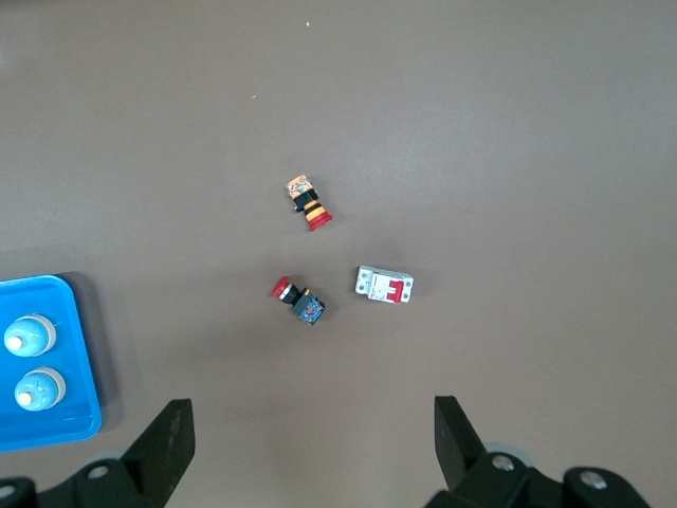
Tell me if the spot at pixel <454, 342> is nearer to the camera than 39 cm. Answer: no
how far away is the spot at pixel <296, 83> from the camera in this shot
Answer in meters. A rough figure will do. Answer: It's 0.59 m away.
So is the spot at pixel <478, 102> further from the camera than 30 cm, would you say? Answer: yes
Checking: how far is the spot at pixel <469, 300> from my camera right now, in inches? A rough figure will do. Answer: 25 in from the camera.
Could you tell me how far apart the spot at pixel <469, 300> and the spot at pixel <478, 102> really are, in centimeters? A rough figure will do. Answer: That's roughly 29 cm.
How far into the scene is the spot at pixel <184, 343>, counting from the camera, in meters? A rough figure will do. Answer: Roughly 0.64 m.
